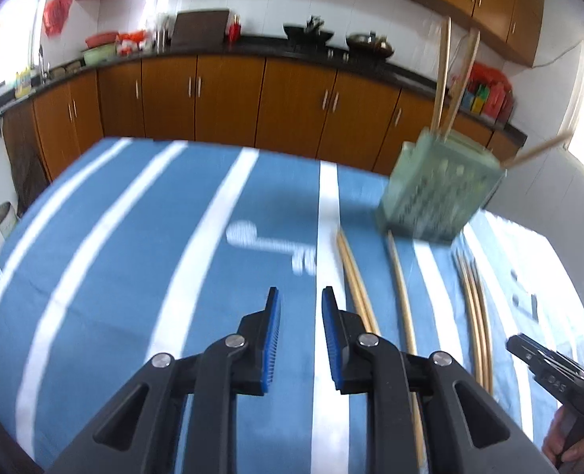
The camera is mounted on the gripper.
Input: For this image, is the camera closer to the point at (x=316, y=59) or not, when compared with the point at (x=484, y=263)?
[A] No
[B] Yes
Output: A
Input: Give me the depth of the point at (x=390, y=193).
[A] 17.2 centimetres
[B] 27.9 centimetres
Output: B
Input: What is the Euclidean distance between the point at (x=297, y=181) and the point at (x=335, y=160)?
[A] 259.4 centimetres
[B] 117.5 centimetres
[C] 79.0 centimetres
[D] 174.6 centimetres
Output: B
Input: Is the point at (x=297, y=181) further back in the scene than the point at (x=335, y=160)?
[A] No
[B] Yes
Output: A
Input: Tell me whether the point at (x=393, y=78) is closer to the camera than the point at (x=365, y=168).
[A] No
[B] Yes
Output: B
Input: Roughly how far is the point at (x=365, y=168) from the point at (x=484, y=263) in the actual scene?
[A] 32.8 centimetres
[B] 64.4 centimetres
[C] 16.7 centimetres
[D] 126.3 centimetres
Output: D
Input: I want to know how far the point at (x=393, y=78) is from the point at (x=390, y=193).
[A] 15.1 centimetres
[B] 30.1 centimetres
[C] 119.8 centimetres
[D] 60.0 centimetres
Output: C
